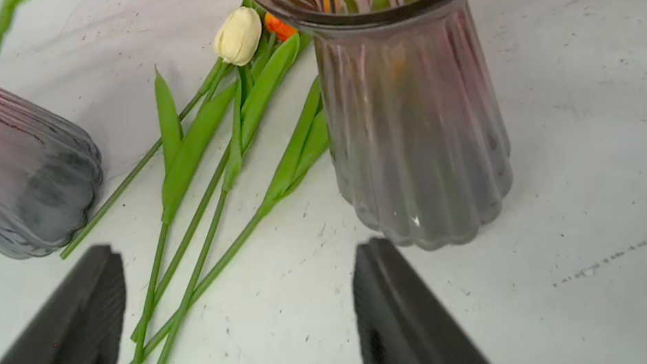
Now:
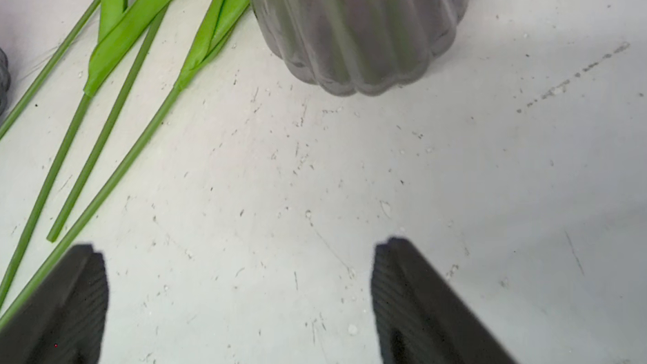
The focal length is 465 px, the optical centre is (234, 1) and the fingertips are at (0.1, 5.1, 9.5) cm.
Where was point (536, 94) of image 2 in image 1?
[570, 272]
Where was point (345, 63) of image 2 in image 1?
[408, 220]
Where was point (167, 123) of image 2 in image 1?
[245, 245]
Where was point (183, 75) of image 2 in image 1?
[265, 204]
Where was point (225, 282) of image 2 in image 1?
out of view
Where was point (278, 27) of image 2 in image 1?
[358, 185]
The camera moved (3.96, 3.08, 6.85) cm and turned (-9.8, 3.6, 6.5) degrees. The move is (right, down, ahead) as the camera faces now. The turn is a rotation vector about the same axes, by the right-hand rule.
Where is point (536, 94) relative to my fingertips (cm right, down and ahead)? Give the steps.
Match in image 1: (570, 272)
Lens distortion: small, but non-square pixels can throw off triangulation
Estimated depth ≈ 20.9 cm
Right of the camera ≈ 13.7 cm
Down from the camera ≈ 3.9 cm
Offset = (right, down, depth) - fingertips = (13.7, 3.9, 20.9) - (0.1, 5.1, 9.5) = (13.6, -1.2, 11.4) cm
Would the fingertips close on that exact spot? no
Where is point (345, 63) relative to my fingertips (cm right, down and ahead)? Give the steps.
Match in image 1: (408, 220)
Lens distortion: small, but non-square pixels can throw off triangulation
Estimated depth ≈ 19.9 cm
Right of the camera ≈ 4.8 cm
Down from the camera ≈ 2.5 cm
Offset = (right, down, depth) - fingertips = (4.8, 2.5, 19.9) - (0.1, 5.1, 9.5) = (4.7, -2.6, 10.4) cm
Would the fingertips close on that exact spot? no
